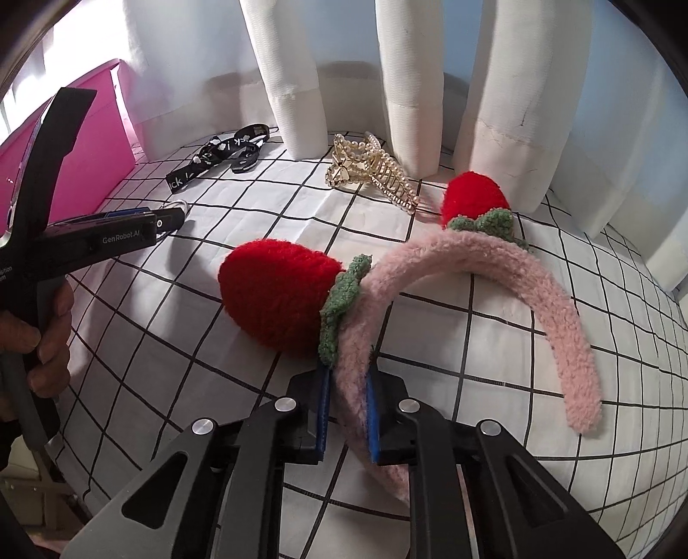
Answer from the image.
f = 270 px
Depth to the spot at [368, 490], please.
about 9.3 centimeters
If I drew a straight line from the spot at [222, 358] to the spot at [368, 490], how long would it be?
about 9.8 centimeters
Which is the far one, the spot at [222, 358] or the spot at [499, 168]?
the spot at [499, 168]
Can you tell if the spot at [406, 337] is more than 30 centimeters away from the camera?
no
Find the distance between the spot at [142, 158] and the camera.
about 28.5 centimeters
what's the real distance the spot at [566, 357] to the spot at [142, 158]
about 54.7 centimeters
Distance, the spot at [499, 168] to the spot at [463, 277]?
about 9.8 centimeters
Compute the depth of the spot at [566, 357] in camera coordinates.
about 11.2 centimeters
